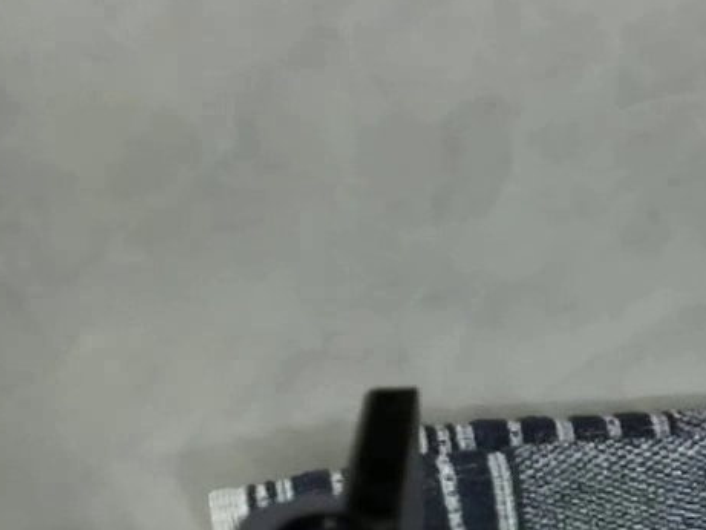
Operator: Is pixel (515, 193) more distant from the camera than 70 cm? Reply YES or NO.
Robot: NO.
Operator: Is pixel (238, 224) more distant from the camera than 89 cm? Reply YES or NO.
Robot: NO.
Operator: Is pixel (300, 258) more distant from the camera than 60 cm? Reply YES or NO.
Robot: NO.
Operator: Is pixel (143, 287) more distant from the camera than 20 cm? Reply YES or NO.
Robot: YES.
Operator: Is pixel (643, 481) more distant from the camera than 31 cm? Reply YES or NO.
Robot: YES.
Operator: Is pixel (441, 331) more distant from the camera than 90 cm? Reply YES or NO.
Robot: NO.
